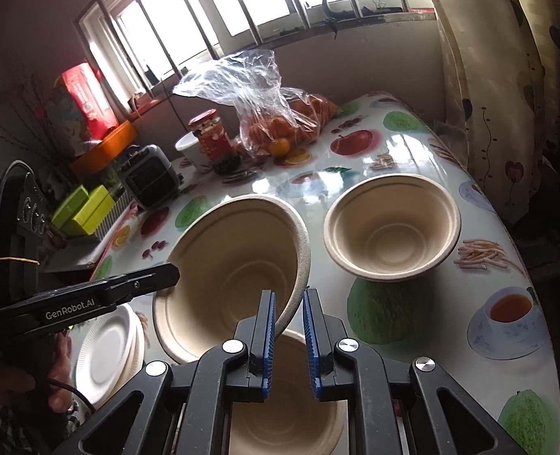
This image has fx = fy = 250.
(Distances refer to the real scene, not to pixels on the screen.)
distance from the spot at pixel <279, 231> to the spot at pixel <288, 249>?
1.5 cm.
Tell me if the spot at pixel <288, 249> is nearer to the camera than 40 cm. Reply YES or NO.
YES.
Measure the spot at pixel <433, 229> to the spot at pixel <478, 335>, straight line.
11.5 cm.
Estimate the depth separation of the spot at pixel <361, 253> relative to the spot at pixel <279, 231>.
6.6 cm.
